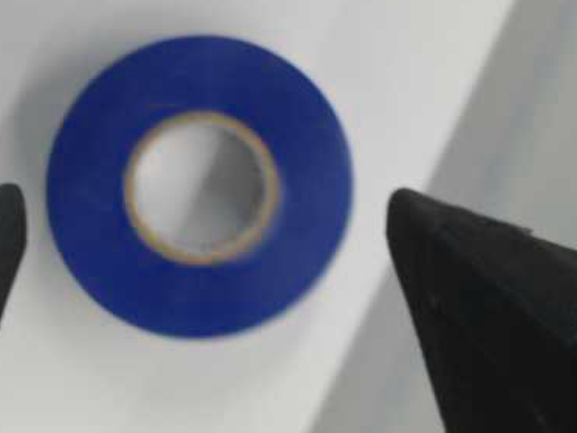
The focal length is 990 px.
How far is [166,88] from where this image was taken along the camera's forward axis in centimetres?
23.6

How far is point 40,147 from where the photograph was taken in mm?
249

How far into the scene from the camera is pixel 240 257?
239 mm

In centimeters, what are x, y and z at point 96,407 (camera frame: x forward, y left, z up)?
(25.6, 5.0, -5.0)

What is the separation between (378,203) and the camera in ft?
0.862

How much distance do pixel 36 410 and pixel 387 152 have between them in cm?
11.4

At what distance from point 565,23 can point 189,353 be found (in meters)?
0.132

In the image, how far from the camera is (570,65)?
0.265 metres

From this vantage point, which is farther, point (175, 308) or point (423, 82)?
point (423, 82)

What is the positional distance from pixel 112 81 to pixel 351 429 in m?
0.111

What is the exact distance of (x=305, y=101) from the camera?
0.782ft

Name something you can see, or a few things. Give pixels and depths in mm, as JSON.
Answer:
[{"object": "tape", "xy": [88, 194], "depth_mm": 234}]

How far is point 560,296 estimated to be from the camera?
4.50 inches

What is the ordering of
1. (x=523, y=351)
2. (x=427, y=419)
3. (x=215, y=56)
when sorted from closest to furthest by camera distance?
(x=523, y=351), (x=215, y=56), (x=427, y=419)

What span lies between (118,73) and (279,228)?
0.054 meters

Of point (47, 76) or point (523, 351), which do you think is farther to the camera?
point (47, 76)

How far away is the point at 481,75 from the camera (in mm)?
265

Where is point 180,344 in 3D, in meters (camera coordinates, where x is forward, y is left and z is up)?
(0.257, 0.028, -0.033)
